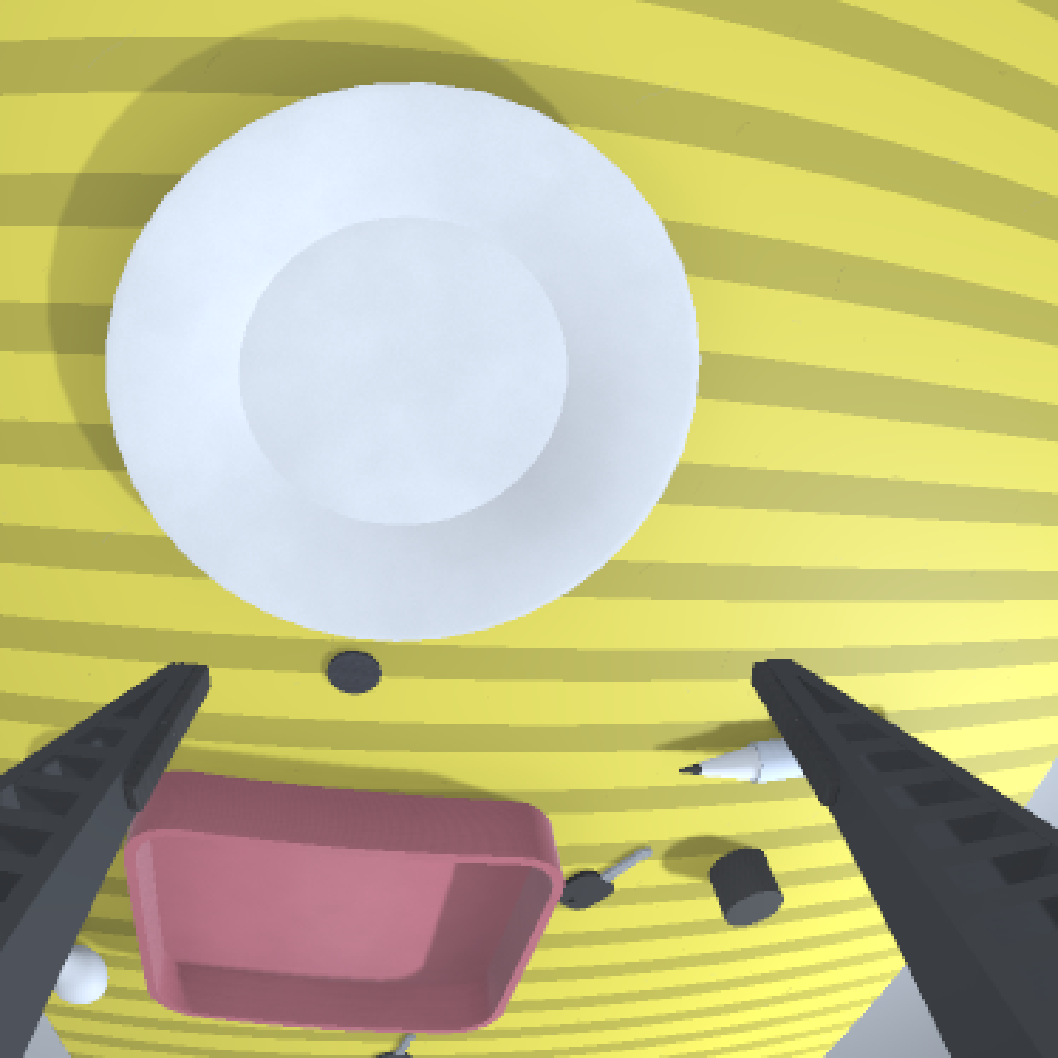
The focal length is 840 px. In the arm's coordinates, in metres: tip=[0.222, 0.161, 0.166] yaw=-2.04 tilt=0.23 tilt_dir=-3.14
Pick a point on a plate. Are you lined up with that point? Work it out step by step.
Plate: pixel (403, 360)
Spot straight below the gripper: (434, 395)
Error right in the picture ≈ -0.009 m
Error up in the picture ≈ 0.012 m
Picture right, in the arm's axes = (cos(yaw), sin(yaw)) = (cos(-2.04), sin(-2.04)) = (-0.452, -0.892)
Picture up, in the arm's axes = (-sin(yaw), cos(yaw)) = (0.892, -0.452)
Move = error right * picture right + error up * picture up = -0.009 * (-0.452, -0.892) + 0.012 * (0.892, -0.452) = (0.015, 0.003) m
Target = tip + move = (0.222, 0.161) + (0.015, 0.003) = (0.237, 0.164) m
Distance to move = sqrt(0.015^2 + 0.003^2) = 0.015 m
Lined up (within 0.02 m)? 0.015 < 0.02, so yes
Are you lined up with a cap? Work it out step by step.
Cap: pixel (745, 886)
Spot straight below the gripper: (434, 395)
Error right in the picture ≈ 0.143 m
Error up in the picture ≈ -0.255 m
Picture right, in the arm's axes = (cos(yaw), sin(yaw)) = (cos(-2.04), sin(-2.04)) = (-0.452, -0.892)
Picture up, in the arm's axes = (-sin(yaw), cos(yaw)) = (0.892, -0.452)
Move = error right * picture right + error up * picture up = 0.143 * (-0.452, -0.892) + (-0.255) * (0.892, -0.452) = (-0.292, -0.012) m
Target = tip + move = (0.222, 0.161) + (-0.292, -0.012) = (-0.070, 0.149) m
Distance to move = sqrt((-0.292)^2 + (-0.012)^2) = 0.292 m
Lined up (within 0.02 m)? 0.292 >= 0.02, so no
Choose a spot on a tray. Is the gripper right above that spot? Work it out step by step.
Tray: pixel (338, 909)
Spot straight below the gripper: (434, 395)
Error right in the picture ≈ -0.058 m
Error up in the picture ≈ -0.265 m
Picture right, in the arm's axes = (cos(yaw), sin(yaw)) = (cos(-2.04), sin(-2.04)) = (-0.452, -0.892)
Picture up, in the arm's axes = (-sin(yaw), cos(yaw)) = (0.892, -0.452)
Move = error right * picture right + error up * picture up = -0.058 * (-0.452, -0.892) + (-0.265) * (0.892, -0.452) = (-0.210, 0.172) m
Target = tip + move = (0.222, 0.161) + (-0.210, 0.172) = (0.012, 0.333) m
Distance to move = sqrt((-0.210)^2 + 0.172^2) = 0.271 m
Lined up (within 0.02 m)? 0.271 >= 0.02, so no
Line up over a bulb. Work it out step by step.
Bulb: pixel (83, 977)
Spot straight below the gripper: (434, 395)
Error right in the picture ≈ -0.202 m
Error up in the picture ≈ -0.302 m
Picture right, in the arm's axes = (cos(yaw), sin(yaw)) = (cos(-2.04), sin(-2.04)) = (-0.452, -0.892)
Picture up, in the arm's axes = (-sin(yaw), cos(yaw)) = (0.892, -0.452)
Move = error right * picture right + error up * picture up = -0.202 * (-0.452, -0.892) + (-0.302) * (0.892, -0.452) = (-0.178, 0.317) m
Target = tip + move = (0.222, 0.161) + (-0.178, 0.317) = (0.044, 0.478) m
Distance to move = sqrt((-0.178)^2 + 0.317^2) = 0.364 m
Lined up to begin with (within 0.02 m)? 0.364 >= 0.02, so no
